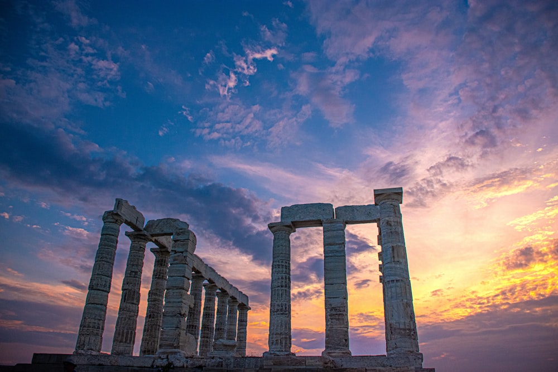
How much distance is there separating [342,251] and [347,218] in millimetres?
2042

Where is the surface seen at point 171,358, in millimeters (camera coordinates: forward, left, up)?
(20391, 5693, -9139)

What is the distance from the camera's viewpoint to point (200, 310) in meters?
34.4

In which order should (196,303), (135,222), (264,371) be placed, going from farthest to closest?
(196,303) > (135,222) > (264,371)

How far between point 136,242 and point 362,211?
1572cm

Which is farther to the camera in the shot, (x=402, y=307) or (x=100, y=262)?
(x=100, y=262)

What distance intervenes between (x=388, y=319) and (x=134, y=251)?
1753cm

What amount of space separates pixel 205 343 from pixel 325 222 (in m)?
19.7

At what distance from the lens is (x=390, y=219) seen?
2130cm

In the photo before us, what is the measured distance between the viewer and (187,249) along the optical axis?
2448 centimetres

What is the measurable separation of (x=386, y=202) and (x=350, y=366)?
885cm

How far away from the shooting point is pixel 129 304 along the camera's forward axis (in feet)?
84.7

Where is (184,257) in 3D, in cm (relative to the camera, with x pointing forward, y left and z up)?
(2430, 594, -455)

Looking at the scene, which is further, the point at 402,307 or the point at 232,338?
the point at 232,338

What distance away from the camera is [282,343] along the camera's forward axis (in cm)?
2139

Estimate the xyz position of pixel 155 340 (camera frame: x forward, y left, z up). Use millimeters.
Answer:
(27297, 8770, -10968)

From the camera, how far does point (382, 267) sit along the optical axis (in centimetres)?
2339

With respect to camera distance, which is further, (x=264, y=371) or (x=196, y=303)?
(x=196, y=303)

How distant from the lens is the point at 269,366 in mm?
19328

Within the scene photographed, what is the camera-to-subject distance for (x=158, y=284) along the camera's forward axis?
2855cm

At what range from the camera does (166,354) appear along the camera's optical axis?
21.4m

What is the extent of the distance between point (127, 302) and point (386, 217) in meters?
17.8

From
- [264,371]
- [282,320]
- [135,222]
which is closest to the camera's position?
[264,371]
